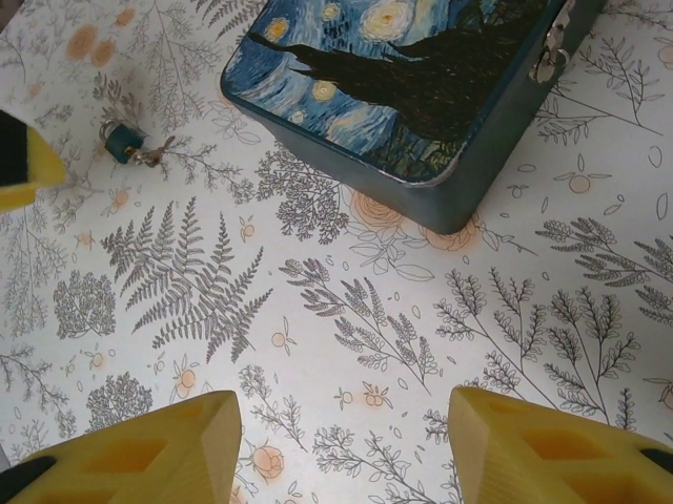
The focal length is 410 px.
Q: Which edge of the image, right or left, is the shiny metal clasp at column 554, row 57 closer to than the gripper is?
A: right
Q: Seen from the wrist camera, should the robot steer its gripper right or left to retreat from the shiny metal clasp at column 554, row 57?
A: left
